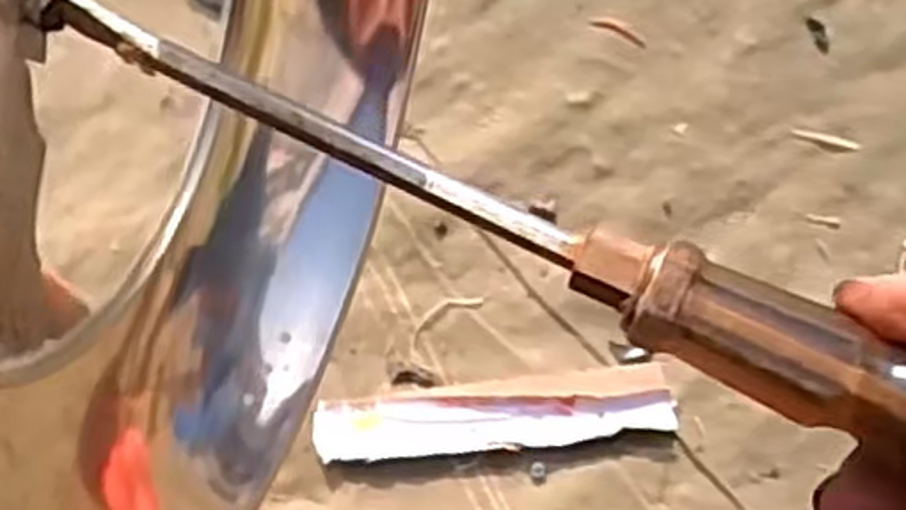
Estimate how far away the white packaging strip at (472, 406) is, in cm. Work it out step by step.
Edges: (310, 436), (675, 397)
Real size: about 21.0 cm
Size in pixels = sqrt((675 - 310)^2 + (436 - 397)^2) = 367 px
Focal length: about 1210 px
Depth = focal length * real size / size in pixels = 1210 * 21.0 / 367 = 69.2 cm
